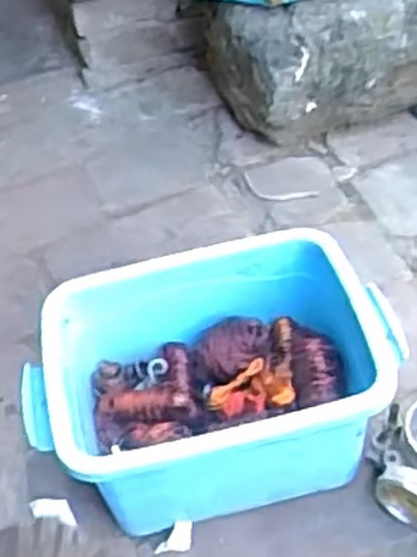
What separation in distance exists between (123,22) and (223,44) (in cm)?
15.3

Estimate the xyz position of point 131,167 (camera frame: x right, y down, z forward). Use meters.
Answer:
(-0.096, -0.138, 1.010)

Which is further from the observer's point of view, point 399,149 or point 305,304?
point 399,149

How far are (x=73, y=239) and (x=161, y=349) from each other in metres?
0.239

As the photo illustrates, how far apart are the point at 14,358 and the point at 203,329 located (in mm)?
216

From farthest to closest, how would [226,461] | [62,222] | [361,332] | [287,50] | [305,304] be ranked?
[62,222]
[287,50]
[305,304]
[361,332]
[226,461]

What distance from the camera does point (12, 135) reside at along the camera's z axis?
3.475 ft

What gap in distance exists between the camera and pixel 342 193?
941 mm

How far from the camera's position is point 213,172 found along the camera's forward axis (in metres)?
0.983

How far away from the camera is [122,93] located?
1103mm

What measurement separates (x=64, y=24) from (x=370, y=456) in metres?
0.772

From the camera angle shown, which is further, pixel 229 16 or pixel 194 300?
pixel 229 16

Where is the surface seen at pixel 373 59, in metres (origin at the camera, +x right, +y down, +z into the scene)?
(0.184, -0.245, 0.907)

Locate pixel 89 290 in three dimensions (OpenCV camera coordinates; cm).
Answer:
(-10.4, 1.0, 71.8)

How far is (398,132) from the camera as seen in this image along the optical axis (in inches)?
39.02

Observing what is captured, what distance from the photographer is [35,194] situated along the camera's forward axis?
998 mm

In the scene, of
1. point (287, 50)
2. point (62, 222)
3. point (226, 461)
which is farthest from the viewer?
point (62, 222)

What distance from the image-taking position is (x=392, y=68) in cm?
93.0

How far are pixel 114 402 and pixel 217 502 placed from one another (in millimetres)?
124

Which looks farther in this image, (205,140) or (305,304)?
(205,140)

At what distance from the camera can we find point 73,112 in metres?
1.079

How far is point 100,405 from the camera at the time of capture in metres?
0.741

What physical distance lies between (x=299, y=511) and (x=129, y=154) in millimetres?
502
